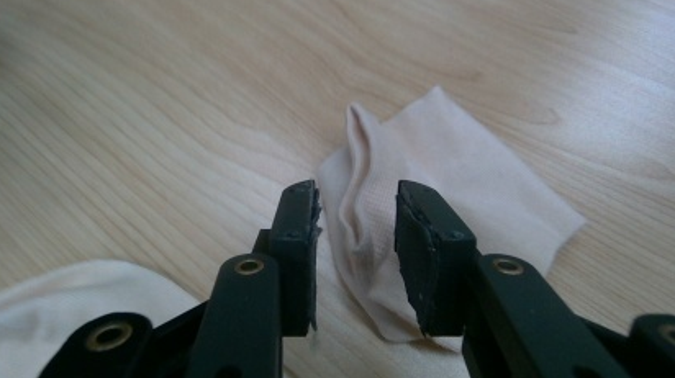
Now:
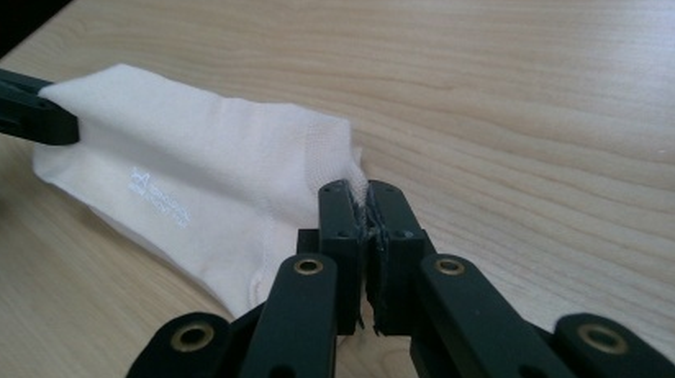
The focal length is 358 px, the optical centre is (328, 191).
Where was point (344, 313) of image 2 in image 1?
on the gripper
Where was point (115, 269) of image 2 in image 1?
out of view
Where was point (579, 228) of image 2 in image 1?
out of view
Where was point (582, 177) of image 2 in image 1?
out of view
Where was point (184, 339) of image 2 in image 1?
on the gripper
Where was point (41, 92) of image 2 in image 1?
moved
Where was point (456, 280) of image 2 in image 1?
on the gripper
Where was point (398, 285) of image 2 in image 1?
on the gripper
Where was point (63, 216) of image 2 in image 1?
out of view
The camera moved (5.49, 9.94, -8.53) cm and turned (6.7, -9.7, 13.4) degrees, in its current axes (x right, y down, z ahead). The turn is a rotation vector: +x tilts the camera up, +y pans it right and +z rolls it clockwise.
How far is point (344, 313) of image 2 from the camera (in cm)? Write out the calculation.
Match in image 1: it moves with the camera, so can't triangulate
Depth by eye ≈ 7.9 cm
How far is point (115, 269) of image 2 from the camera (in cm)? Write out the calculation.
Match in image 1: out of view, so can't triangulate
Depth by eye ≈ 18.1 cm
